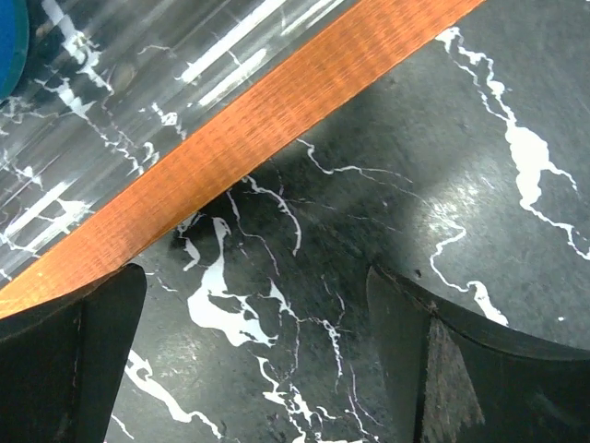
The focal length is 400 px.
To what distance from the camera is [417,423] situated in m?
0.101

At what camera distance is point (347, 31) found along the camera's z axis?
109 mm

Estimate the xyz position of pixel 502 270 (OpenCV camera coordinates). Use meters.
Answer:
(0.076, 0.018, 0.151)

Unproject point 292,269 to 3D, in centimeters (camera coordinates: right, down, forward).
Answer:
(-0.1, 1.9, 15.7)

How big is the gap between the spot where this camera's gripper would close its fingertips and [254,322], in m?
0.028

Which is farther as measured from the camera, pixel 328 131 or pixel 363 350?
pixel 363 350

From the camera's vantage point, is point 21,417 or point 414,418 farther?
point 414,418

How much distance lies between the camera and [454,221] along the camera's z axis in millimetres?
146

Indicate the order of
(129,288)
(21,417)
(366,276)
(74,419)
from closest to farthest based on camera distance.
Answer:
(21,417), (74,419), (129,288), (366,276)

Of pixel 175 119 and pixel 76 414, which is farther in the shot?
pixel 175 119

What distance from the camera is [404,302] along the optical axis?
0.360 feet

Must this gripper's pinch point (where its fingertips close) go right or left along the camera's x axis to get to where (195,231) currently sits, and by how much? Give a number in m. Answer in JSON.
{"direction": "left", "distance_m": 0.023}

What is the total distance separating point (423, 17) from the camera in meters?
0.123

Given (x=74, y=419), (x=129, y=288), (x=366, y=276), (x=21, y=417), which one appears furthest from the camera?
(x=366, y=276)

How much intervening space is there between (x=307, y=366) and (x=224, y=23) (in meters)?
0.136

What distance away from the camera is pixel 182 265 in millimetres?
160

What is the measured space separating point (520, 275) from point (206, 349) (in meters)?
0.128

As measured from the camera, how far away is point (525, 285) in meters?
0.151

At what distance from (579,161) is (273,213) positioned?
0.346 ft

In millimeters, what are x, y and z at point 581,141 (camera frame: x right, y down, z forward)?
(94, -26, 136)

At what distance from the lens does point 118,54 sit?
0.454 feet

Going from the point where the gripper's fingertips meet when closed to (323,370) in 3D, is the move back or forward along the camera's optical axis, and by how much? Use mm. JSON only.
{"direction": "forward", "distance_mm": 21}

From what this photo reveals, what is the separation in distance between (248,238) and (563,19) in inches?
4.90

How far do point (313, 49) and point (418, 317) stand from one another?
75 millimetres

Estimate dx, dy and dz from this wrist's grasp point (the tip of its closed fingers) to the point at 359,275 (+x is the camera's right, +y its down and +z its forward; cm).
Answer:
(4.0, 0.2, 0.7)

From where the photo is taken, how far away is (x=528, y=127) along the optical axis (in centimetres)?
13.6
